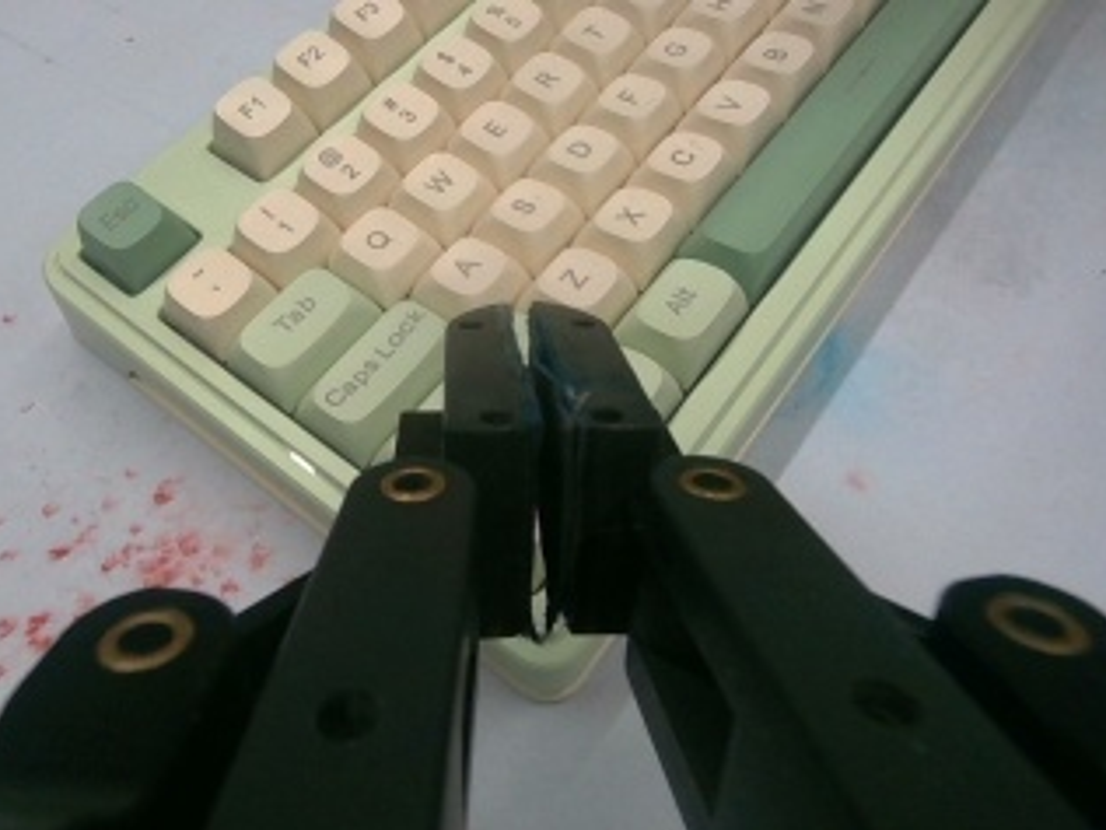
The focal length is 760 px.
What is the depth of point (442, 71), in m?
0.169
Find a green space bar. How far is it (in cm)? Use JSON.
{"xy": [750, 236], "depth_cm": 14.5}
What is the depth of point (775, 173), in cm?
15.3
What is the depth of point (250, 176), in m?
0.170
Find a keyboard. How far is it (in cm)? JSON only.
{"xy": [652, 162], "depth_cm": 15.5}
